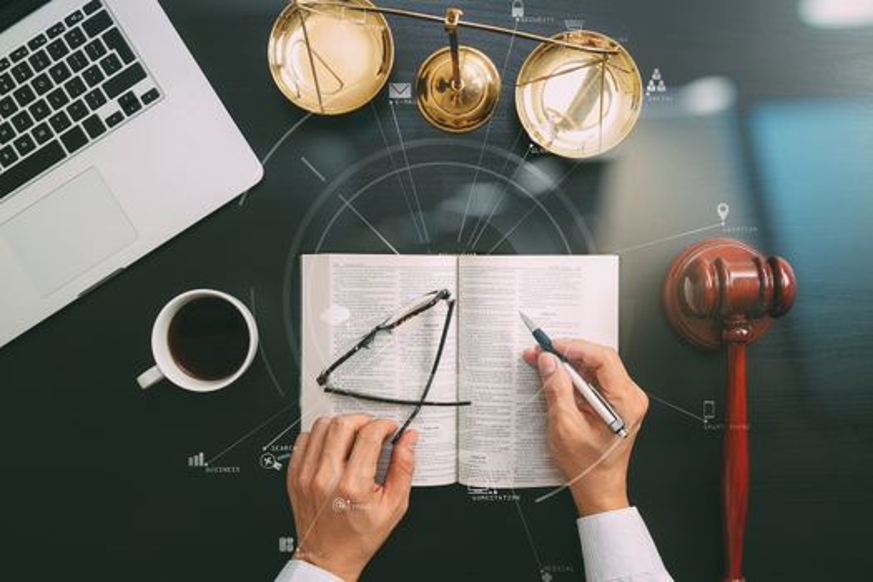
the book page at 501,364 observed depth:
0.592 meters
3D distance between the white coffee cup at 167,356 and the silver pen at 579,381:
0.338 meters
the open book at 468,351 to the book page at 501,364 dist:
0.031 meters
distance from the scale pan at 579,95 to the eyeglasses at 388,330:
0.255 meters
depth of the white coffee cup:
0.557 meters
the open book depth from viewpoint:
0.592 meters
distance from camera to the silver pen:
0.570 meters
